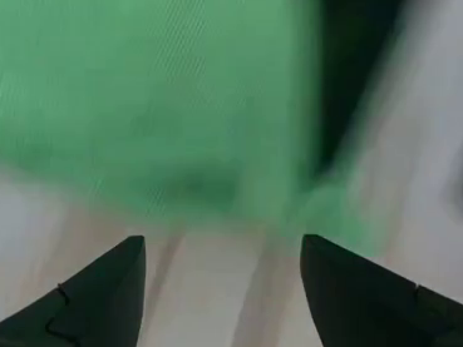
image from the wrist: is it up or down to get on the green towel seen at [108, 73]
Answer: Up.
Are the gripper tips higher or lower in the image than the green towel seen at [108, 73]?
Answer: Lower.
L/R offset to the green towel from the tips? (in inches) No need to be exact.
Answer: Left: 2 inches.
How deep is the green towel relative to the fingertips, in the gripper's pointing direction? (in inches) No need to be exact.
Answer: 4 inches.
